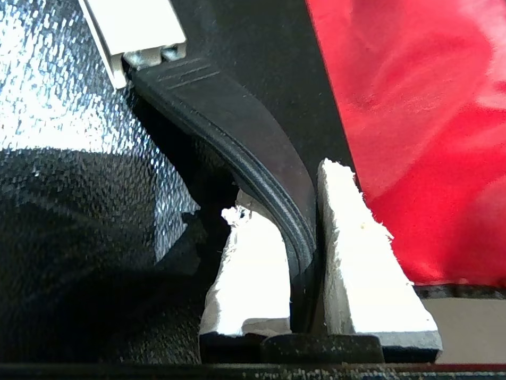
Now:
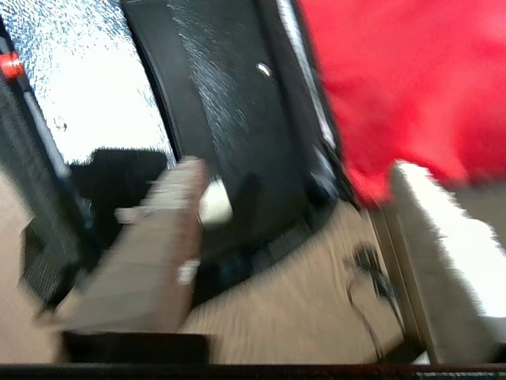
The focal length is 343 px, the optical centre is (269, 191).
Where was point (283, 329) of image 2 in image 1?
out of view
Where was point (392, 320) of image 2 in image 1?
out of view
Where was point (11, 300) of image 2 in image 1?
out of view
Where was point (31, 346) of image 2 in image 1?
out of view
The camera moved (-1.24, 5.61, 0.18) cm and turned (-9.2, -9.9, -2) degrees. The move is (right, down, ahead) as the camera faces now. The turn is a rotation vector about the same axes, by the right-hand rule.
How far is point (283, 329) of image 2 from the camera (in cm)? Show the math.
Same point in image 1: out of view, so can't triangulate
Depth by eye ≈ 49.2 cm
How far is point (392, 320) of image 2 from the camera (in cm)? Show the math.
Same point in image 1: out of view, so can't triangulate
Depth by eye ≈ 58.3 cm
